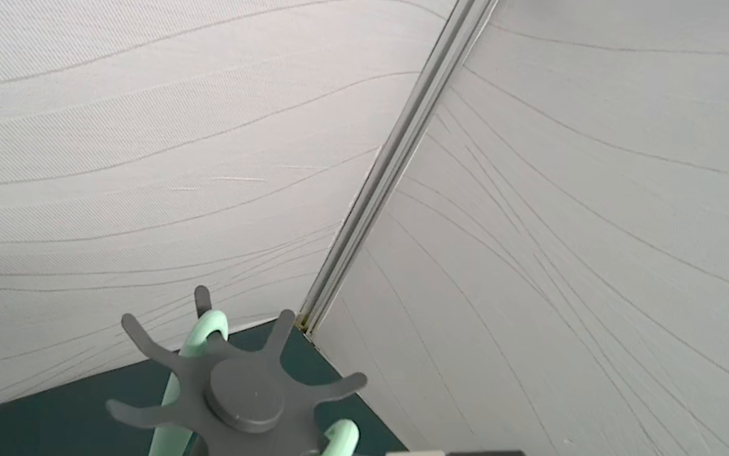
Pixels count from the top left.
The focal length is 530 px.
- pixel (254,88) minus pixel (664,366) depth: -10 cm.
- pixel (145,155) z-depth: 49 cm.
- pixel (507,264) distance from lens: 74 cm.
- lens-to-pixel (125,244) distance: 53 cm.
